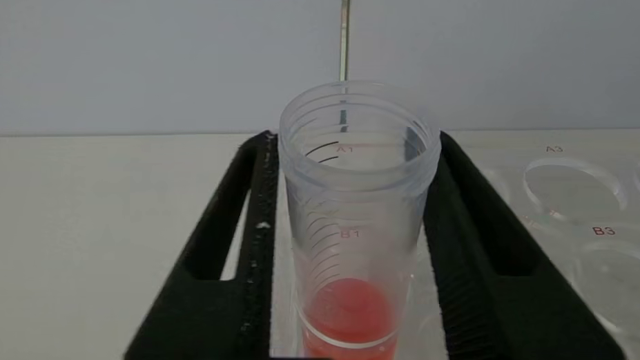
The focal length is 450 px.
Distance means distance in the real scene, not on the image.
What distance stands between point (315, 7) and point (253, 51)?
1.62 inches

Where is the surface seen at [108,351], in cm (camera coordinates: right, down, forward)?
(-8.5, 6.9, 18.0)

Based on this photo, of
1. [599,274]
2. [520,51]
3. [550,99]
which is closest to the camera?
[599,274]

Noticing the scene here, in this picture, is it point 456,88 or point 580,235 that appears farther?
point 456,88

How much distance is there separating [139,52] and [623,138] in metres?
0.29

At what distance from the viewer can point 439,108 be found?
267mm

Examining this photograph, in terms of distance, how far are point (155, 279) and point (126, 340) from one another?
0.096 feet

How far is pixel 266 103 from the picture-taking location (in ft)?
0.87

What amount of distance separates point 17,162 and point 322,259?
230 mm

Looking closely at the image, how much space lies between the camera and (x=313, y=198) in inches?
4.40

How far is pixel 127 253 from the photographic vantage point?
0.704ft

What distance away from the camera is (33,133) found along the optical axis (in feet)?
0.92

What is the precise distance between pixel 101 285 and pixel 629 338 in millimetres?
219

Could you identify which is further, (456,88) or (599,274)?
(456,88)

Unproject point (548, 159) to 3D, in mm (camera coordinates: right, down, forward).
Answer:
(131, -12, 259)

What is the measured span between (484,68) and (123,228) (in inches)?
8.29

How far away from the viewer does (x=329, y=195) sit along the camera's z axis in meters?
0.11

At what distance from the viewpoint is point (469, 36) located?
0.24 m

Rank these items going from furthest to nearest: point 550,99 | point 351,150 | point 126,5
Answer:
point 550,99 > point 126,5 > point 351,150

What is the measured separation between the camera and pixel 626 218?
0.22m

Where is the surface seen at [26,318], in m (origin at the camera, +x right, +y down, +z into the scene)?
(-0.125, 0.059, 0.190)

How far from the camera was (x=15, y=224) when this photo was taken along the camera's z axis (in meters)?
0.23
